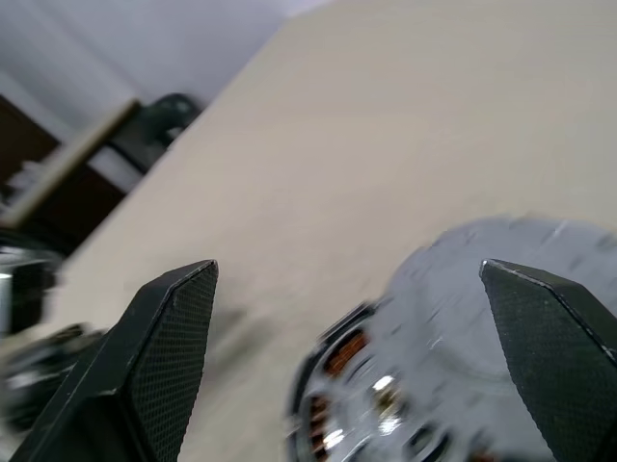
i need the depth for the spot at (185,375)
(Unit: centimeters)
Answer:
7.9 centimetres.
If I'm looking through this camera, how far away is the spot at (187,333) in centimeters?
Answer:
8.0 centimetres.
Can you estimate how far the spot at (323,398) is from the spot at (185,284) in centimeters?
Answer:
8.9 centimetres.
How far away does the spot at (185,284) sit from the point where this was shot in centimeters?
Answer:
8.0 centimetres.
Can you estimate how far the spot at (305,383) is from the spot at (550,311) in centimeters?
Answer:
10.6 centimetres.
